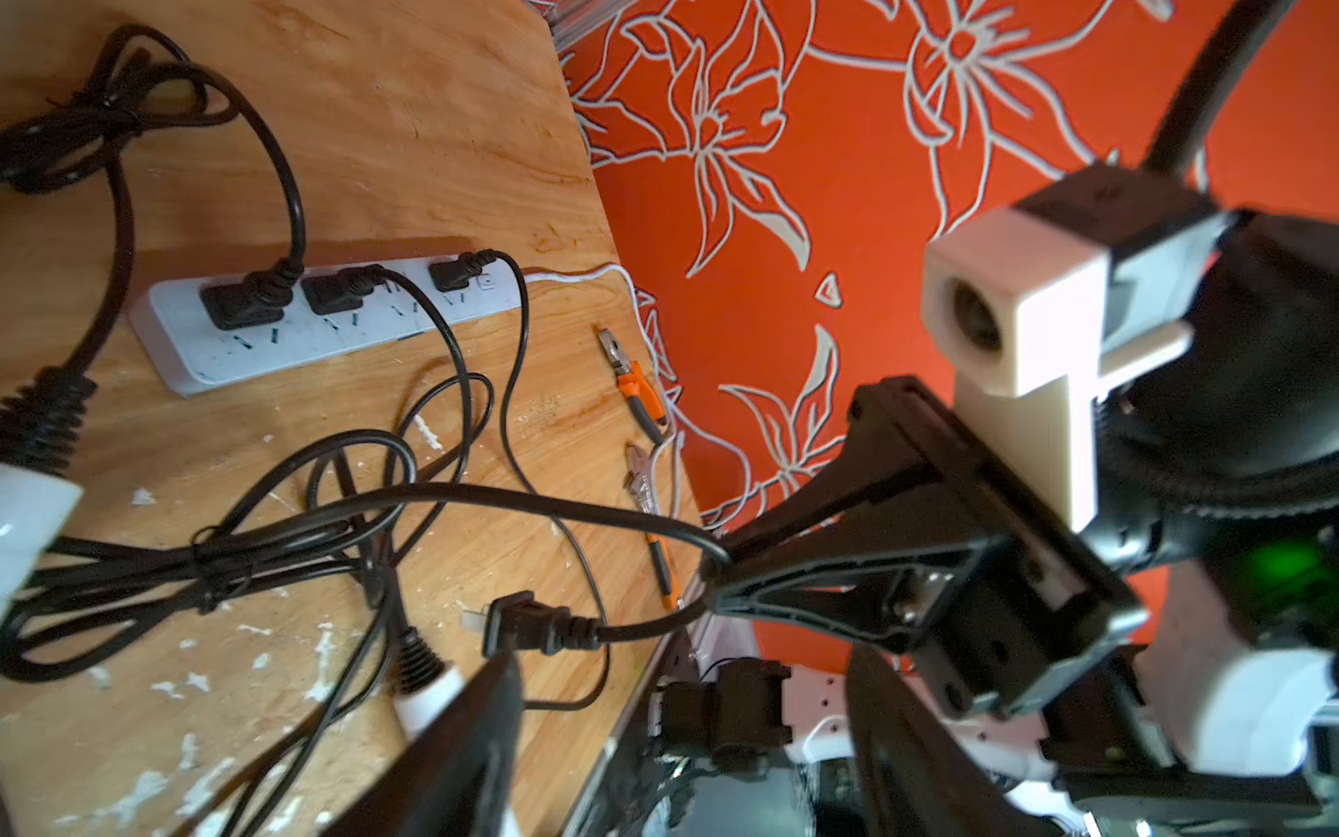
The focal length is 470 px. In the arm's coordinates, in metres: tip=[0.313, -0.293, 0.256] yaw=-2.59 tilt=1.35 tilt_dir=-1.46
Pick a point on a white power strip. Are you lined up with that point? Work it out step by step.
White power strip: pixel (289, 347)
Spot straight below the gripper: (149, 715)
Error right in the image ≈ -0.030 m (as if seen from straight overhead; perspective puts the point's pixel right of the landing spot)
Error up in the image ≈ 0.144 m
Image right, in the arm's axes = (cos(yaw), sin(yaw)) = (cos(-2.59), sin(-2.59)) = (-0.852, -0.524)
Image up, in the arm's axes = (-sin(yaw), cos(yaw)) = (0.524, -0.852)
Move = error right · image right + error up · image up = -0.030 · (-0.852, -0.524) + 0.144 · (0.524, -0.852) = (0.101, -0.107) m
Target = tip + move = (0.313, -0.293) + (0.101, -0.107) = (0.414, -0.400) m
Distance to move = √(0.101² + (-0.107)²) = 0.147 m
Lined up (within 0.02 m)? 0.147 ≥ 0.02, so no
